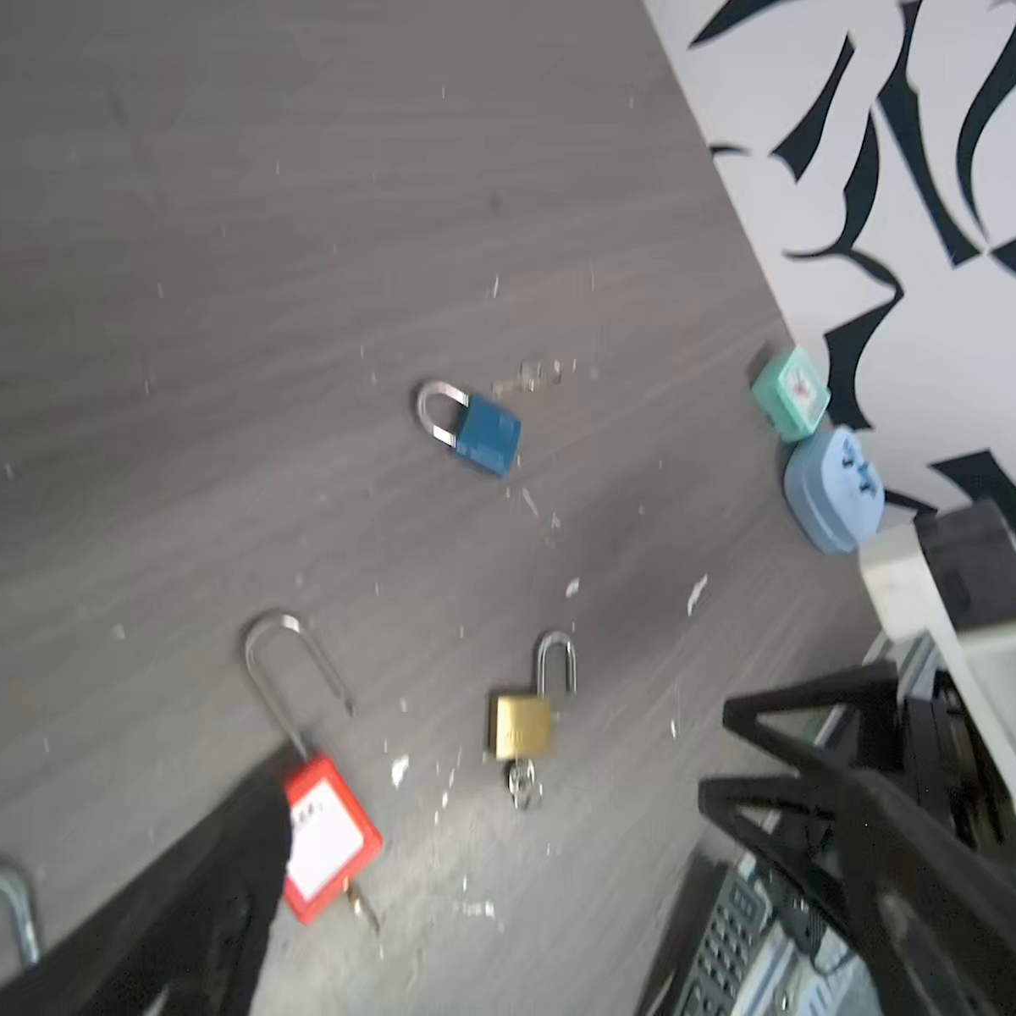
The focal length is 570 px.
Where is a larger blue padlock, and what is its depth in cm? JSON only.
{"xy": [488, 432], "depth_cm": 33.2}
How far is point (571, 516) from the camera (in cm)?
37.0
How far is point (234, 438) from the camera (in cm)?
26.7
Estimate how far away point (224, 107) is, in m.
0.300
